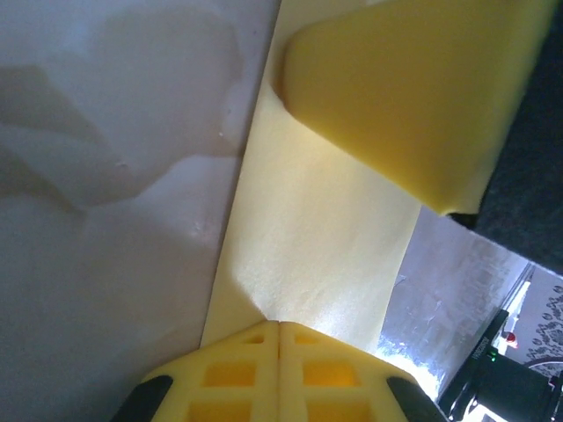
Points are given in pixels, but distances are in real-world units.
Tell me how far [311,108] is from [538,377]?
442mm

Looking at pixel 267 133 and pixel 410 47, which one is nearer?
pixel 410 47

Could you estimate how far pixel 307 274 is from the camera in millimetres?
97

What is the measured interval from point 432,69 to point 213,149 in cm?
3.7

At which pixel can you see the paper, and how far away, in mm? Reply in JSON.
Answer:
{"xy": [317, 255], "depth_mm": 98}

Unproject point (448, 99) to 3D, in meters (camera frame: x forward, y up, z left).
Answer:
(0.047, 0.016, -0.023)

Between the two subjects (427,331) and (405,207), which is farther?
(427,331)

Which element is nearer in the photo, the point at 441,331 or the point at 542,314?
the point at 441,331

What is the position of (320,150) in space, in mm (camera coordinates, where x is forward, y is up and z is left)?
(85, 15, -11)

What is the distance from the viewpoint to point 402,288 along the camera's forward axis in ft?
0.514

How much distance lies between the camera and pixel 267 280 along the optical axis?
8.6cm

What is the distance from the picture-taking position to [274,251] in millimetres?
84

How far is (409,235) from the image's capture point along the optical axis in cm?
14.3

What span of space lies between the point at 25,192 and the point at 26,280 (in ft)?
0.042

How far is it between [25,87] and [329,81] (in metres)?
0.044

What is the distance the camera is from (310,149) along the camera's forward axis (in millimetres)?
82

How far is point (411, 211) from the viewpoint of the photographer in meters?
0.136

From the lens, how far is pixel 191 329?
0.239 ft
